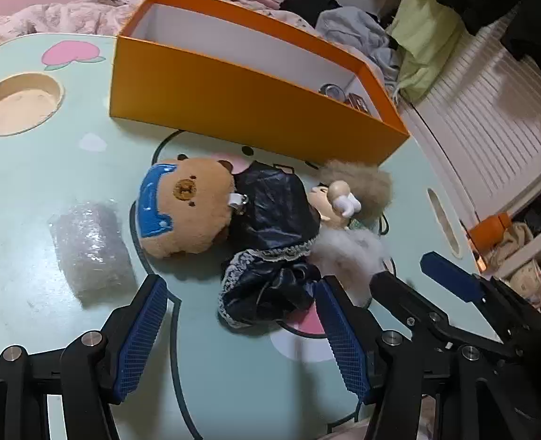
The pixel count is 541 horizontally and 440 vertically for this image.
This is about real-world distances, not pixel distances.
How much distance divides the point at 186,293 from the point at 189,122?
120mm

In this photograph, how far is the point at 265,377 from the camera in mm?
140

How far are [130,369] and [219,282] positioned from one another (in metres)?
0.091

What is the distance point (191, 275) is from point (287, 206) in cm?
6.3

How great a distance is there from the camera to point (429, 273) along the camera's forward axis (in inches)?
7.86

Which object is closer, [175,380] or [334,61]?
[175,380]

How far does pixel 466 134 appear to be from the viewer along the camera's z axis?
30.01 inches

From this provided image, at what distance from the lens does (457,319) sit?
0.800 ft

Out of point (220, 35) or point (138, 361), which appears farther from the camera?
point (220, 35)

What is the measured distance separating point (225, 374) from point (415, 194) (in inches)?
11.68

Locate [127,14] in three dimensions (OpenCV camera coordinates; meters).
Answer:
(-0.319, -0.476, 0.483)

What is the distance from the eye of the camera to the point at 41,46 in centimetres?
18.0

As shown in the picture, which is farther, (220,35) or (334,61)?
(334,61)

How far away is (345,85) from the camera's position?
0.304m

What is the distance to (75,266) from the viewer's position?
105 mm

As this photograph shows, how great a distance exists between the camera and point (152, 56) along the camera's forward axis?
0.142 metres

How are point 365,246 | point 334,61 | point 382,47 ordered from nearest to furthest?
point 365,246 < point 334,61 < point 382,47

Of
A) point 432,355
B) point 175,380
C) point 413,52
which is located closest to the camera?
point 432,355

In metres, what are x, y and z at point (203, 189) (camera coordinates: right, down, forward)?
(-0.031, -0.014, 0.131)

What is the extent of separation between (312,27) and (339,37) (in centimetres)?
12.8

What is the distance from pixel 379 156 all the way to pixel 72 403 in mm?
266

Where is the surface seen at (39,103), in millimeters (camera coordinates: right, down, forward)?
(-179, -90, 159)

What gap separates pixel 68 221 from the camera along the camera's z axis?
113mm
